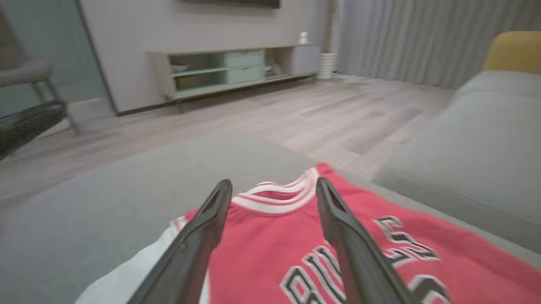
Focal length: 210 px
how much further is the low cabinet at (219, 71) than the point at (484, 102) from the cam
128.2 centimeters.

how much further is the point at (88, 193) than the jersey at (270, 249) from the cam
12.5 centimeters.

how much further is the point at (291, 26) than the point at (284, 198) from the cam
241.4 centimeters.

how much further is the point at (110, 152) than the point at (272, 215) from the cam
104.5 centimeters.

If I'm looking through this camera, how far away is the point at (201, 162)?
40.5 centimeters.

